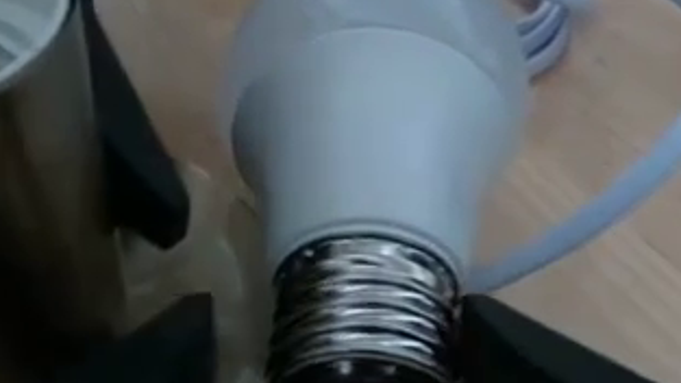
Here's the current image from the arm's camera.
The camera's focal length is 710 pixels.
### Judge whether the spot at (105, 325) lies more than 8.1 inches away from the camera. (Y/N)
N

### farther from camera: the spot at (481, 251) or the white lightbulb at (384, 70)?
spot at (481, 251)

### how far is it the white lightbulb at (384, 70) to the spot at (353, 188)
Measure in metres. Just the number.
0.022

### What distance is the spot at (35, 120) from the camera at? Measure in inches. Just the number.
3.0

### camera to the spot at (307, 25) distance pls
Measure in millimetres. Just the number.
117

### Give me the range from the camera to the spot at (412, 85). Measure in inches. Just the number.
4.4

